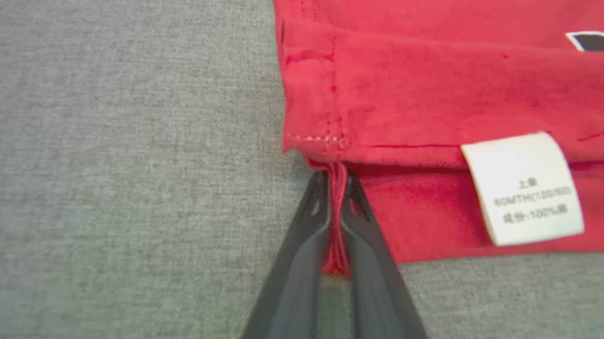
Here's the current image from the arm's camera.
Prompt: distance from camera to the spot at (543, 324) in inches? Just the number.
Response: 3.1

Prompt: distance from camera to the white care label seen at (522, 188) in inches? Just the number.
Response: 3.0

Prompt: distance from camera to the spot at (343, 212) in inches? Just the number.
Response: 3.2

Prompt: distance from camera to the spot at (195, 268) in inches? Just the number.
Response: 3.3

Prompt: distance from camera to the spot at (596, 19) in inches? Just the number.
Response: 5.1

